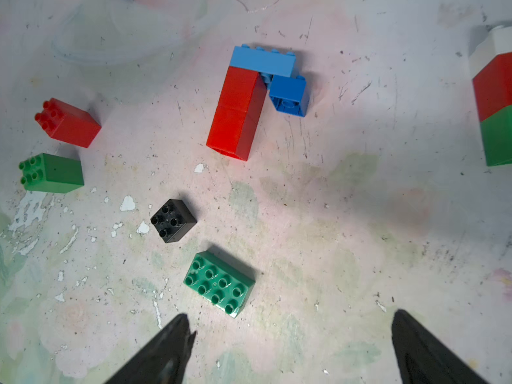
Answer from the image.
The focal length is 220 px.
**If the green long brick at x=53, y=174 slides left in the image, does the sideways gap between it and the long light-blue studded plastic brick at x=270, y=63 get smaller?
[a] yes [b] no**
b

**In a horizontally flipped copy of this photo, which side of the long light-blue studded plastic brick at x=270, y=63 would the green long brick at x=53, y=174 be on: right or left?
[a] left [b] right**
b

